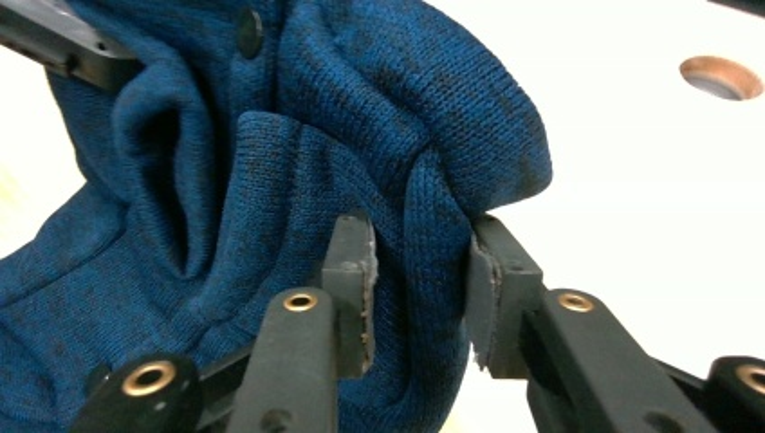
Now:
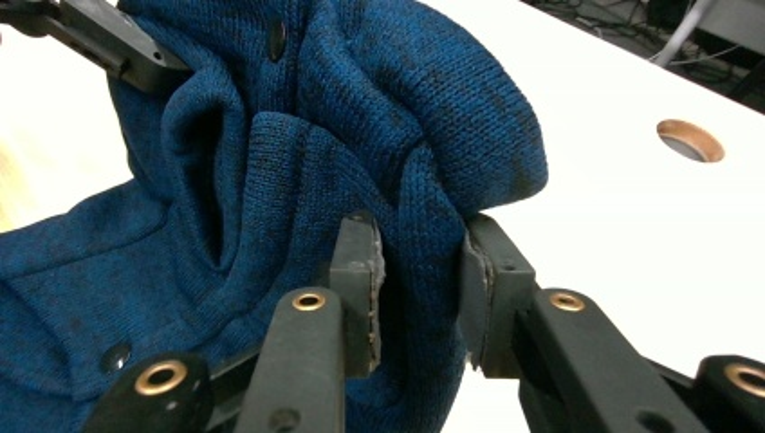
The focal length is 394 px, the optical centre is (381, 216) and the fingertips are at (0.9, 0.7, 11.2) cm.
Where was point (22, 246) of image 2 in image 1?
[3, 276]
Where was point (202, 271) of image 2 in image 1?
[170, 281]
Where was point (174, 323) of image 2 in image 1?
[150, 338]
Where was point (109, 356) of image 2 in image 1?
[91, 379]
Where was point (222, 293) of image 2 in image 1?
[199, 302]
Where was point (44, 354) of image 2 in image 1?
[31, 383]
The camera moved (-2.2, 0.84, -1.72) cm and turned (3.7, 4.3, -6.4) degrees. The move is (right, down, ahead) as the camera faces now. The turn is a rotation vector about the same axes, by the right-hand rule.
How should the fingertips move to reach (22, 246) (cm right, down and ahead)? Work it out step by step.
In image 1: (3, 276)
Lens distortion: small
With the camera's turn undone = (3, 276) rotated by (-3.7, -4.3, 6.4) degrees = (-69, 260)
Shift in x = -69 − 22 = -91 px
Pixels from centre = -69 − 381 = -450 px
Depth = (focal length × move right − pixels from centre × move ahead) ÷ shift = (394 × (-2.2) − (-450) × (-1.72)) ÷ (-91) = (-866.8 − 774) ÷ (-91) = -1640.8 ÷ (-91) = 18.0 cm
Right of the camera ≈ -16.6 cm
Down from the camera ≈ 1.4 cm
From the fingertips = (right, down, depth) − fingertips = (-16.6, 1.4, 18.0) − (0.9, 0.7, 11.2) = (-17.5, 0.7, 6.8) cm
Is that point where the fingertips would close? no
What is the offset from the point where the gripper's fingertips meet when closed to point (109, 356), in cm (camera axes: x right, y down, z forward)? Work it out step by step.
In image 1: (91, 379)
Lens distortion: small
With the camera's turn undone = (91, 379) rotated by (-3.7, -4.3, 6.4) degrees = (14, 383)
Shift in x = 14 − 109 = -95 px
Pixels from centre = 14 − 381 = -367 px
Depth = (focal length × move right − pixels from centre × move ahead) ÷ shift = (394 × (-2.2) − (-367) × (-1.72)) ÷ (-95) = (-866.8 − 631.24) ÷ (-95) = -1498.04 ÷ (-95) = 15.8 cm
Right of the camera ≈ -11.1 cm
Down from the camera ≈ 5.7 cm
From the fingertips = (right, down, depth) − fingertips = (-11.1, 5.7, 15.8) − (0.9, 0.7, 11.2) = (-12.0, 5.0, 4.6) cm
Is that point where the fingertips would close? no
